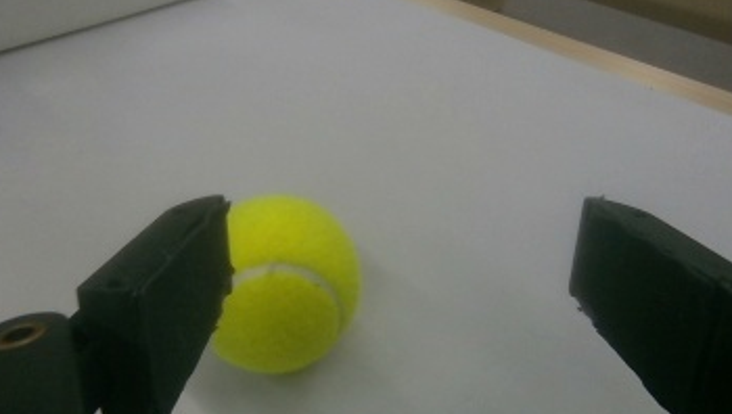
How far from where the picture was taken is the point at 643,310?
0.079 m

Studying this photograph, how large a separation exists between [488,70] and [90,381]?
0.380 metres

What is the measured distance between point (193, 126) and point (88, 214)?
90 mm

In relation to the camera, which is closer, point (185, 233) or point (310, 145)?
point (185, 233)

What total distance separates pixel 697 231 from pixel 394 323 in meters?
0.193

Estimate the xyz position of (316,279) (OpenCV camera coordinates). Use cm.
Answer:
(-1.6, 2.4, 15.3)

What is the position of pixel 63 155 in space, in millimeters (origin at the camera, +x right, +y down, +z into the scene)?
(-186, -32, 275)

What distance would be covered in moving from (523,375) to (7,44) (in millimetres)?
431

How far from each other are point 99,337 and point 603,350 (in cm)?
21.2

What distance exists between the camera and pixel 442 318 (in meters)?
0.216

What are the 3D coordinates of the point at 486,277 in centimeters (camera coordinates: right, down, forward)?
(6.1, 3.6, 23.5)

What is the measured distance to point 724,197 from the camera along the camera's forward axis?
29.0cm

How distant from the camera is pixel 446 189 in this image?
27.8 centimetres

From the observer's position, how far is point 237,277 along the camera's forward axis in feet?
0.493

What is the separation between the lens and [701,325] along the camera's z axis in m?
0.068

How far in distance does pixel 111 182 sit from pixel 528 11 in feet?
7.455

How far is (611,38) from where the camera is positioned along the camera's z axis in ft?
6.293

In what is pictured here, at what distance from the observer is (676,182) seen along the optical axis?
0.976ft

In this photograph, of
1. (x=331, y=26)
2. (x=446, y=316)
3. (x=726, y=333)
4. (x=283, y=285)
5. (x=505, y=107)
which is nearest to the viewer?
(x=726, y=333)

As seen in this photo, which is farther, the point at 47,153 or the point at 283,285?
the point at 47,153

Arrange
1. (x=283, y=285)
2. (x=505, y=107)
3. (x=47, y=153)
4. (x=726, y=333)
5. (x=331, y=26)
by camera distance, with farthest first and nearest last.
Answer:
(x=331, y=26) > (x=505, y=107) > (x=47, y=153) > (x=283, y=285) > (x=726, y=333)

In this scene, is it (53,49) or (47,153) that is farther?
(53,49)

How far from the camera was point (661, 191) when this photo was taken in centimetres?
29.0
